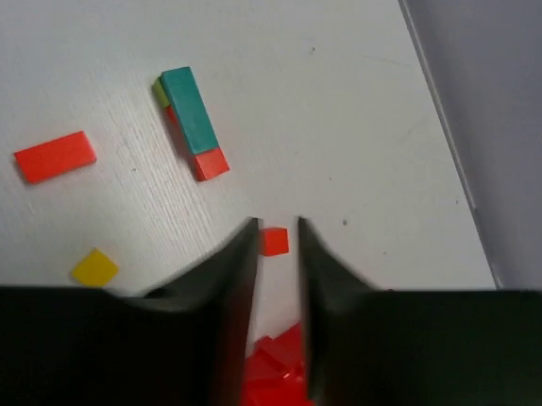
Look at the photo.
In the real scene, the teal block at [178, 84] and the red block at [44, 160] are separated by 5 inches, point to point.
